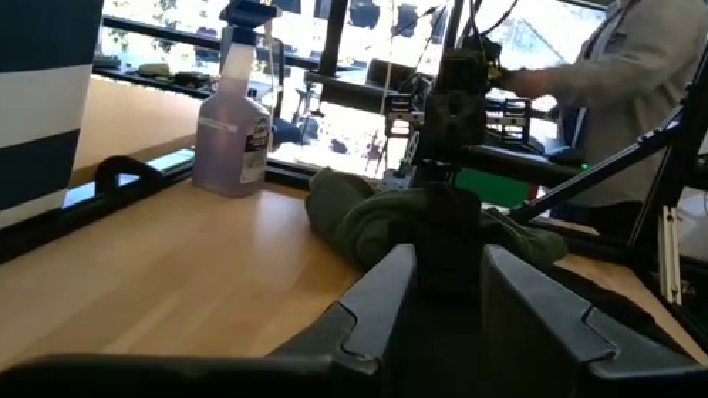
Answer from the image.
closer to camera: the point at (546, 236) or the point at (158, 73)?
[a] the point at (158, 73)
[b] the point at (546, 236)
b
Compare the depth of the point at (273, 310) and the point at (194, 29); which is closer to the camera?
[a] the point at (273, 310)
[b] the point at (194, 29)
a
Which of these is closer to the viewer: the point at (414, 152) or the point at (358, 203)?
[a] the point at (414, 152)
[b] the point at (358, 203)
b
Quick one: depth of the point at (528, 381)?
[a] 5 cm
[b] 7 cm
[c] 3 cm
b
For the log: distance between the point at (273, 310) and the point at (414, 152)?
[a] 36 cm
[b] 54 cm
[c] 24 cm
[d] 16 cm
a
How far off is the point at (546, 236) from the point at (358, 203)?
[a] 25 cm
[b] 47 cm
a
Estimate the true distance between the point at (528, 381) and the point at (194, 29).
[a] 263 cm
[b] 386 cm
b
